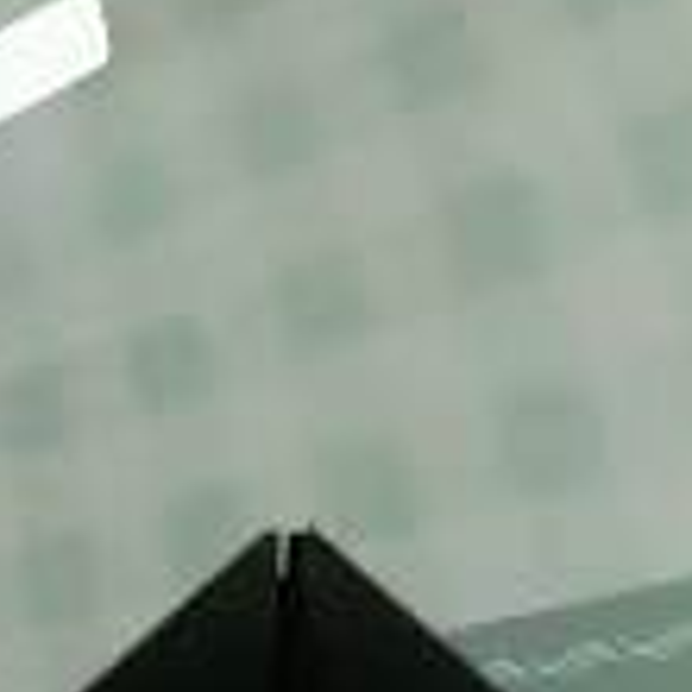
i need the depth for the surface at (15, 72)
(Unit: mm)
About 673 millimeters
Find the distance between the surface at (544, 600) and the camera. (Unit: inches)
About 20.6 inches
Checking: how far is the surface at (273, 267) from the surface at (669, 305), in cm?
About 16.5 centimeters
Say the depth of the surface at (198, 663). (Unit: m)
About 0.149 meters
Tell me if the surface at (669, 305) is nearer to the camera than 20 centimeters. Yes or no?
No
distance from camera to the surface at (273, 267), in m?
About 0.595 meters
